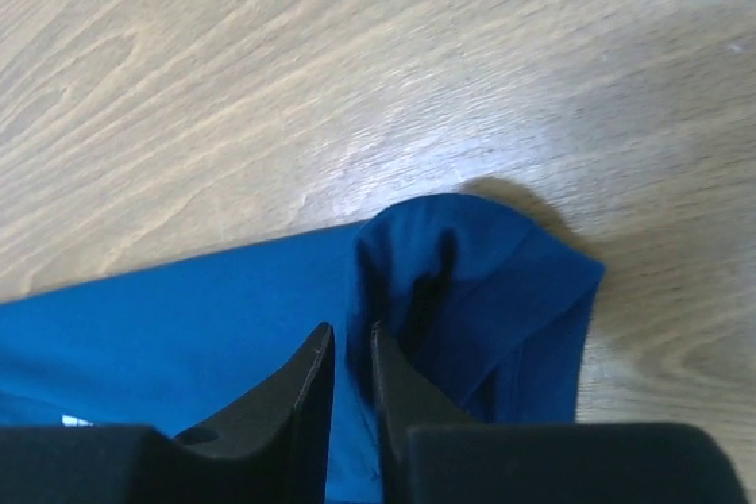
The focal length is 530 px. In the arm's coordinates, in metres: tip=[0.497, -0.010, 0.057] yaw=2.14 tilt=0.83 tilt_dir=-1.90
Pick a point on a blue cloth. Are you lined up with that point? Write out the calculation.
Blue cloth: at (483, 297)
Spot straight below the gripper: (378, 318)
Gap right in the picture: about 0.027 m
Gap up in the picture: about 0.007 m
Picture right, in the arm's axes = (cos(yaw), sin(yaw)) = (cos(2.14), sin(2.14)) = (-0.539, 0.842)
Picture up, in the arm's axes = (-sin(yaw), cos(yaw)) = (-0.842, -0.539)
Move = gap right * picture right + gap up * picture up = 0.027 * (-0.539, 0.842) + 0.007 * (-0.842, -0.539) = (-0.020, 0.019) m
New position = tip + move = (0.497, -0.010) + (-0.020, 0.019) = (0.477, 0.009) m
Distance to move = sqrt((-0.020)^2 + 0.019^2) = 0.028 m
Lined up (within 0.02 m)? 0.028 >= 0.02, so no
